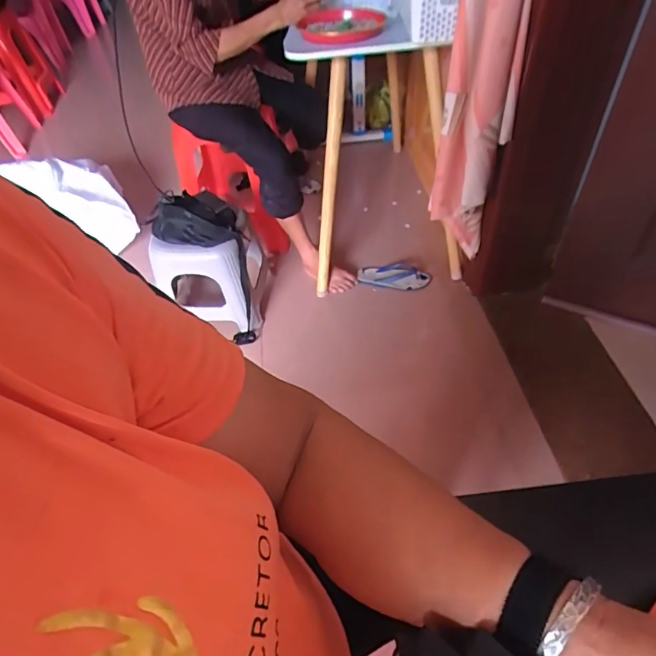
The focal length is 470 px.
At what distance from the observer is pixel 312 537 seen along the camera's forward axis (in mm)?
303

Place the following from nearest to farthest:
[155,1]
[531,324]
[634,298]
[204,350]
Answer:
[204,350] < [155,1] < [634,298] < [531,324]

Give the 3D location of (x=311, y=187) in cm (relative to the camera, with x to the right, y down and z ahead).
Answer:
(-6.5, -58.7, 196.0)

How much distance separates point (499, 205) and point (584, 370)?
580mm

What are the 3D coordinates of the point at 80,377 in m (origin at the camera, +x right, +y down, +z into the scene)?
(-0.096, 0.019, 0.184)

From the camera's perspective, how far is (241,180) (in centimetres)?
190.7

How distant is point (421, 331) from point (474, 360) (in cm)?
20.4

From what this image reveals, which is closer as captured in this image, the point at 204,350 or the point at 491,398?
the point at 204,350

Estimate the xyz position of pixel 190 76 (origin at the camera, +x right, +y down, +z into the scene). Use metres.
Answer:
(-0.373, -0.685, 1.288)

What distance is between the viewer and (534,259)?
1.412m

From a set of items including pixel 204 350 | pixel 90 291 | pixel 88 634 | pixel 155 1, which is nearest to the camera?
pixel 88 634

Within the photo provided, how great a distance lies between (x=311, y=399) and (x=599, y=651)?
8.13 inches

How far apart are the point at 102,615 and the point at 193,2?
4.586 feet

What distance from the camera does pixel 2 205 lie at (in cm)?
19.1

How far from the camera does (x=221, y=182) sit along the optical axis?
6.283 ft

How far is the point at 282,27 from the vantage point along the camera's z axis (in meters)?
1.151

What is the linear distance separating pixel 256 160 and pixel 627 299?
1.142m

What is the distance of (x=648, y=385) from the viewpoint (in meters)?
1.318

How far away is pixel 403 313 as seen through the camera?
1.524 metres

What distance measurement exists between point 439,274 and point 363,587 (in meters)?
1.403

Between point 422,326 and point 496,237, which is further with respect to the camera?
point 422,326

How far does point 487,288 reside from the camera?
149.6 centimetres
